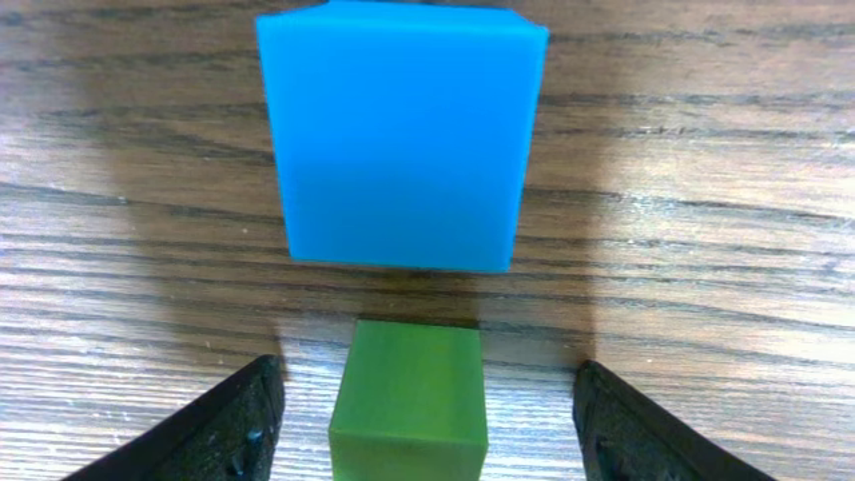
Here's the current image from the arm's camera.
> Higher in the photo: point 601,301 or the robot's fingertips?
point 601,301
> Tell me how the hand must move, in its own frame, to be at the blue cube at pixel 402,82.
0.2 centimeters to the left, 6.8 centimeters up, 3.0 centimeters back
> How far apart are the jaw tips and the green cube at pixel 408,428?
2.9 centimeters
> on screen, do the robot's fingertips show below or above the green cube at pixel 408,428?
above
